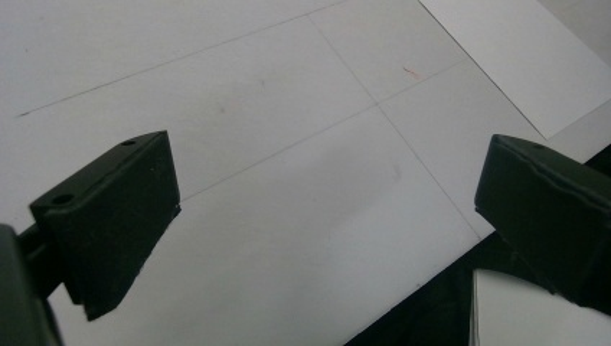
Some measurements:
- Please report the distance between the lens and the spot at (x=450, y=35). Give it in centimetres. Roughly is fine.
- 25 cm
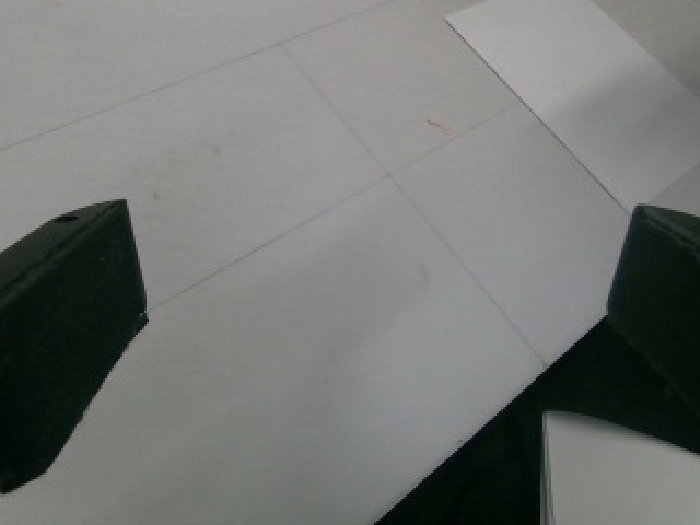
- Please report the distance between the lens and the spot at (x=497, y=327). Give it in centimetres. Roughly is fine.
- 20 cm
